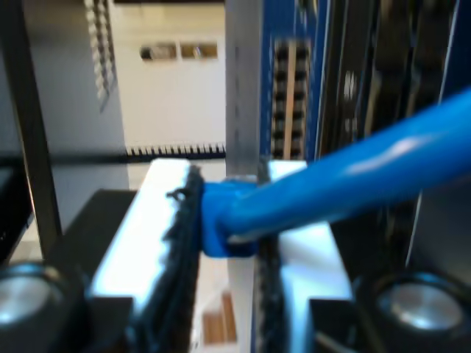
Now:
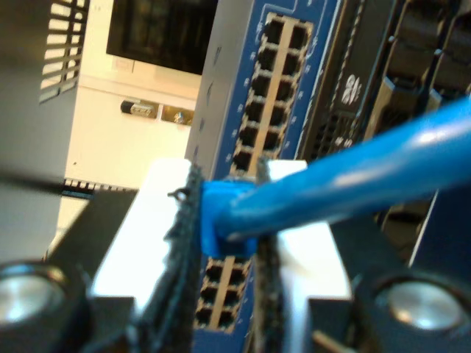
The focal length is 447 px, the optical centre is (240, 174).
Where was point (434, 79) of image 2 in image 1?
[413, 65]
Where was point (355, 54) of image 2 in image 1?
[347, 59]
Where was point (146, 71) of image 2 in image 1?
[156, 12]
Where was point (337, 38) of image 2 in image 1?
[332, 51]
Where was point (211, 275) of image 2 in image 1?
hidden
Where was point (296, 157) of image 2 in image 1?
[316, 140]
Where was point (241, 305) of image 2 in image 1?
hidden
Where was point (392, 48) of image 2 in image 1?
[376, 48]
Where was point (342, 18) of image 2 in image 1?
[333, 36]
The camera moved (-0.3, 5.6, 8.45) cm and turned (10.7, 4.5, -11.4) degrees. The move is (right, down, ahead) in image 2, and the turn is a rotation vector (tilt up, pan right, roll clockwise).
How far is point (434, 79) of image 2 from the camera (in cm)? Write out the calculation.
In image 1: (413, 65)
Lens distortion: small
Corrected for the turn = (413, 65) rotated by (-10.7, -4.5, 11.4) degrees = (380, 183)
Shift in y = 183 - 79 = 104 px
Pixels from centre = 183 - 174 = 9 px
Depth = (focal length * move down - pixels from centre * move ahead) / shift = (447 * 5.6 - 9 * 8.45) / 104 = (2503.2 - 76.05) / 104 = 2427.15 / 104 = 23.3 cm
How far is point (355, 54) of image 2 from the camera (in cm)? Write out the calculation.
In image 1: (347, 59)
Lens distortion: small
Corrected for the turn = (347, 59) rotated by (-10.7, -4.5, 11.4) degrees = (320, 164)
Shift in y = 164 - 54 = 110 px
Pixels from centre = 164 - 174 = -10 px
Depth = (focal length * move down - pixels from centre * move ahead) / shift = (447 * 5.6 - (-10) * 8.45) / 110 = (2503.2 - (-84.5)) / 110 = 2587.7 / 110 = 23.5 cm
